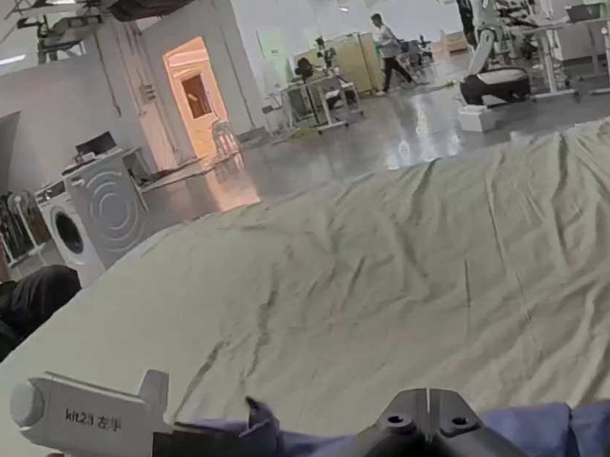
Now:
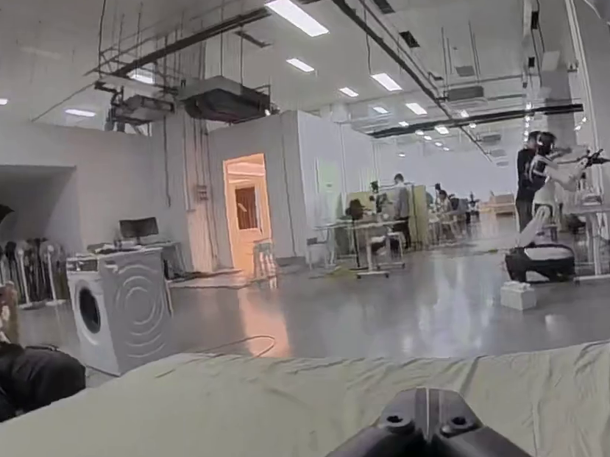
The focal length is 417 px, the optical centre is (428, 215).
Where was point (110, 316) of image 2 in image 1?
[90, 230]
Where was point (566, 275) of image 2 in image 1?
[523, 95]
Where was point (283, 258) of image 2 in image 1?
[243, 134]
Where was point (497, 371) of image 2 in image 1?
[453, 166]
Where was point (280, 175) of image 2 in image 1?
[223, 54]
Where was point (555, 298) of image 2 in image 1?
[514, 117]
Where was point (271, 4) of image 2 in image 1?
out of view
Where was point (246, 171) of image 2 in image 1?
[187, 59]
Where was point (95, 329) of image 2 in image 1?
[78, 249]
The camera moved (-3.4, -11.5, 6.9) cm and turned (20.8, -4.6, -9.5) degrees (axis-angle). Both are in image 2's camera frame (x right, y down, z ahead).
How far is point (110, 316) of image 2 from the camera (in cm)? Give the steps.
Same point in image 1: (90, 230)
Lens distortion: too large to triangulate
Depth by eye ≈ 220.1 cm
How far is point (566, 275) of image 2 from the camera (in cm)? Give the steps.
Same point in image 1: (523, 95)
Lens distortion: too large to triangulate
Depth by eye ≈ 407.1 cm
